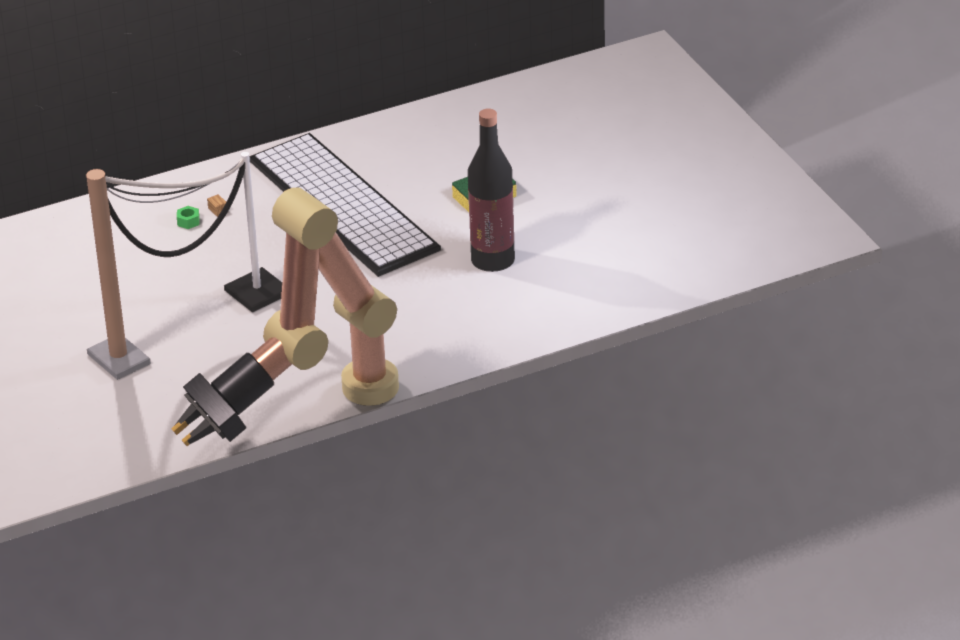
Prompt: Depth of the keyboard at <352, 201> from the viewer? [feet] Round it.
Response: 18 ft.

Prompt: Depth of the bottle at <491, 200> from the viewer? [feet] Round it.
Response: 18 ft.

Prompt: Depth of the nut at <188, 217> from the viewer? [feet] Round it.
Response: 18 ft.

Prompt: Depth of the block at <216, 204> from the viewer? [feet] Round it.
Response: 18 ft.

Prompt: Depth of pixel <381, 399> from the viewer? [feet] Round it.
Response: 17 ft.

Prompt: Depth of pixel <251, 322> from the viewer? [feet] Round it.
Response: 18 ft.

